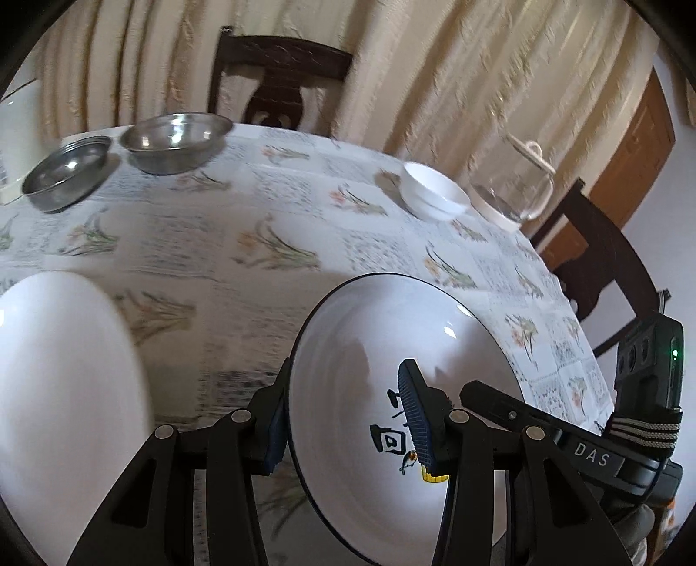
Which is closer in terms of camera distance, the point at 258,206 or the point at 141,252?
the point at 141,252

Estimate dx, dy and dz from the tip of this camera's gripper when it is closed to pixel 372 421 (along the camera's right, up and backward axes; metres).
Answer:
(0.012, -0.031, 0.002)

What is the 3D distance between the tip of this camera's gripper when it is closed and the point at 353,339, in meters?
0.016

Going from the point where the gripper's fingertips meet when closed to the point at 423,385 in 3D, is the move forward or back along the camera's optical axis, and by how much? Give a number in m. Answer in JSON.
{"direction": "back", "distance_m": 0.033}

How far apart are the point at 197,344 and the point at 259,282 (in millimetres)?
72

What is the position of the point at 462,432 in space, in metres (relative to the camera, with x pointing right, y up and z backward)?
(0.034, -0.041, -0.068)

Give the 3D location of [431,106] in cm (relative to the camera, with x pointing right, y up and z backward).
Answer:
(22.3, 50.9, -56.8)

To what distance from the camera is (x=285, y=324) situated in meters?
0.191

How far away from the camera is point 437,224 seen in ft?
1.246

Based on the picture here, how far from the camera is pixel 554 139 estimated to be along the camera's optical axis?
633mm

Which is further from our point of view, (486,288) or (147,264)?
(486,288)

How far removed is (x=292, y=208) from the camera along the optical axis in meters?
0.283

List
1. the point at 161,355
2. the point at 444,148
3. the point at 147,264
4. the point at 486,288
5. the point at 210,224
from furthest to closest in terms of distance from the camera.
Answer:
the point at 444,148 → the point at 486,288 → the point at 210,224 → the point at 147,264 → the point at 161,355

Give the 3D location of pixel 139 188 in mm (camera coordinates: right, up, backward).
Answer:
(-247, 126, -225)

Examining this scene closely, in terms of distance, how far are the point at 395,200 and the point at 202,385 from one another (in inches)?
13.70

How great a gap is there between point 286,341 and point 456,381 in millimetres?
122

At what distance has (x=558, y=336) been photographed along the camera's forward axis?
0.321m

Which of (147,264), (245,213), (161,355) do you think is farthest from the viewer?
(245,213)

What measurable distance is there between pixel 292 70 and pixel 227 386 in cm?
71.7

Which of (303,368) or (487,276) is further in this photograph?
(487,276)

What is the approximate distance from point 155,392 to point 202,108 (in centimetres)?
74.6

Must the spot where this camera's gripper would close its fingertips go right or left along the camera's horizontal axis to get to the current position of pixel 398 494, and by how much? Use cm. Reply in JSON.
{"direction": "right", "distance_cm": 2.5}

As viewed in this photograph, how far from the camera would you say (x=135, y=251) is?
0.586 ft

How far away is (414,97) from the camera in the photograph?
1.821 ft

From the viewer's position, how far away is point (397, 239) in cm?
31.3

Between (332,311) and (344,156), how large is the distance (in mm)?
384

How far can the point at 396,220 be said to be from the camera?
0.341 metres
